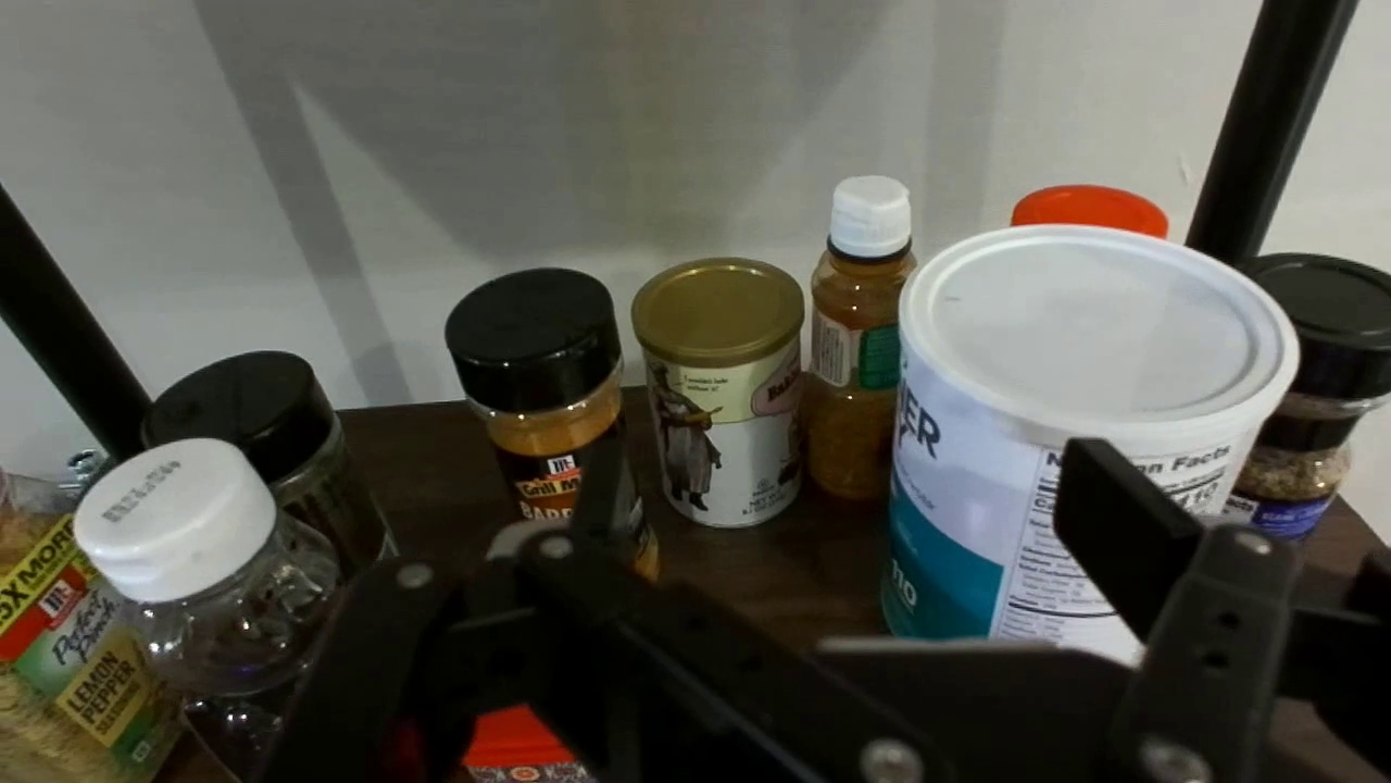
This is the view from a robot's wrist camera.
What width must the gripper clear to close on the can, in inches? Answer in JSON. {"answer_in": 2.5}
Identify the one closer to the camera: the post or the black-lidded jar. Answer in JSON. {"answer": "black-lidded jar"}
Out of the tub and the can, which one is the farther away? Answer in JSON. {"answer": "can"}
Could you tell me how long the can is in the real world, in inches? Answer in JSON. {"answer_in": 4.7}
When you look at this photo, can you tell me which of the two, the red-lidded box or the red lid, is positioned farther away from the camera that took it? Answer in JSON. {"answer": "red lid"}
